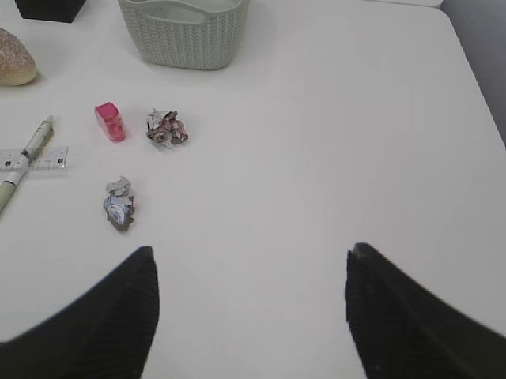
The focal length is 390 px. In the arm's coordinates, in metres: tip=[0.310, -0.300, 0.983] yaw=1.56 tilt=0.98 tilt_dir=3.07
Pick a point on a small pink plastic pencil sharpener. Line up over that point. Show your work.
Small pink plastic pencil sharpener: at (109, 118)
Spot straight below the gripper: (224, 353)
Gap right in the picture: about -0.123 m
Gap up in the picture: about 0.224 m
Picture right, in the arm's axes = (cos(yaw), sin(yaw)) = (cos(1.56), sin(1.56)) = (0.011, 1.000)
Picture up, in the arm's axes = (-sin(yaw), cos(yaw)) = (-1.000, 0.011)
Move = gap right * picture right + gap up * picture up = -0.123 * (0.011, 1.000) + 0.224 * (-1.000, 0.011) = (-0.225, -0.121) m
Target = tip + move = (0.310, -0.300) + (-0.225, -0.121) = (0.085, -0.421) m
Length of the move = sqrt((-0.225)^2 + (-0.121)^2) = 0.255 m
Lined up before the move (within 0.02 m)? 0.255 >= 0.02, so no
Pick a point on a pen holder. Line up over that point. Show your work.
Pen holder: at (195, 35)
Spot straight below the gripper: (224, 353)
Gap right in the picture: about -0.041 m
Gap up in the picture: about 0.338 m
Picture right, in the arm's axes = (cos(yaw), sin(yaw)) = (cos(1.56), sin(1.56)) = (0.011, 1.000)
Picture up, in the arm's axes = (-sin(yaw), cos(yaw)) = (-1.000, 0.011)
Move = gap right * picture right + gap up * picture up = -0.041 * (0.011, 1.000) + 0.338 * (-1.000, 0.011) = (-0.338, -0.037) m
Target = tip + move = (0.310, -0.300) + (-0.338, -0.037) = (-0.028, -0.337) m
Length of the move = sqrt((-0.338)^2 + (-0.037)^2) = 0.340 m
Lined up before the move (within 0.02 m)? 0.340 >= 0.02, so no
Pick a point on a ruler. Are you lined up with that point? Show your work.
Ruler: at (51, 158)
Spot straight below the gripper: (224, 353)
Gap right in the picture: about -0.178 m
Gap up in the picture: about 0.186 m
Picture right, in the arm's axes = (cos(yaw), sin(yaw)) = (cos(1.56), sin(1.56)) = (0.011, 1.000)
Picture up, in the arm's axes = (-sin(yaw), cos(yaw)) = (-1.000, 0.011)
Move = gap right * picture right + gap up * picture up = -0.178 * (0.011, 1.000) + 0.186 * (-1.000, 0.011) = (-0.188, -0.176) m
Target = tip + move = (0.310, -0.300) + (-0.188, -0.176) = (0.122, -0.476) m
Length of the move = sqrt((-0.188)^2 + (-0.176)^2) = 0.258 m
Lined up (within 0.02 m)? 0.258 >= 0.02, so no
